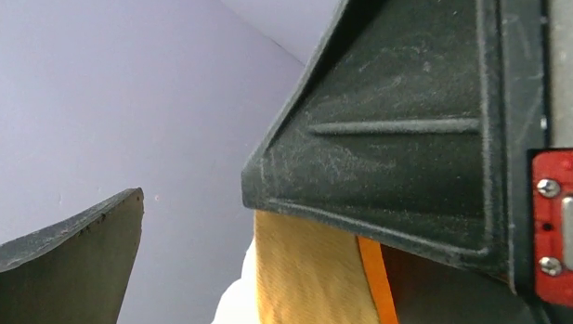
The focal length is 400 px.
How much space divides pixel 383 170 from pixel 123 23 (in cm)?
64.8

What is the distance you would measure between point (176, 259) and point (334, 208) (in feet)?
1.940

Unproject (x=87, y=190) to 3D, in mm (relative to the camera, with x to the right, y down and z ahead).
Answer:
(-284, 41, 564)

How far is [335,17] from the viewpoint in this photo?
0.086m

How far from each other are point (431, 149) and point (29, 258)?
0.086 metres

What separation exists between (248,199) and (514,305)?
7.4 cm

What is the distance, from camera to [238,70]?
0.768 metres

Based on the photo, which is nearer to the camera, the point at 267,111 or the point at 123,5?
the point at 123,5

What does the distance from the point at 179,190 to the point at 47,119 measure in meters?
0.221

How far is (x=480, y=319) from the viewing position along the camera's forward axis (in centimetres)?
7.6

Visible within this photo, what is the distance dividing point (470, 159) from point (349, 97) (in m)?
0.030

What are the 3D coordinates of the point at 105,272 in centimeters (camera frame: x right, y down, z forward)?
(-5.3, 3.2, 11.5)

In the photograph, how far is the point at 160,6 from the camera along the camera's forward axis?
67.4 centimetres

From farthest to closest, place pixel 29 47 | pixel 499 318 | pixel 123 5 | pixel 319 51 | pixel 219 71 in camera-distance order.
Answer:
1. pixel 219 71
2. pixel 123 5
3. pixel 29 47
4. pixel 319 51
5. pixel 499 318

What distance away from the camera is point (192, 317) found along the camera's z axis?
0.647m

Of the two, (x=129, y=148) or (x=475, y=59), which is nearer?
(x=475, y=59)

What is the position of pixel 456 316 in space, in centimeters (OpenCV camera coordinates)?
(3.6, 3.2, 8.5)

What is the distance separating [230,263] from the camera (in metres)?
0.704

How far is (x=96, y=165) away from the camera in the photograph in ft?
1.889

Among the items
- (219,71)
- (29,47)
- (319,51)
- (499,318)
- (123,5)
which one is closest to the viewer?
(499,318)

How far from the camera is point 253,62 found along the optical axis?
0.797 meters

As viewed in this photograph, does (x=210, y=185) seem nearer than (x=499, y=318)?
No

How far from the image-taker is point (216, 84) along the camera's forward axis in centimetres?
73.2
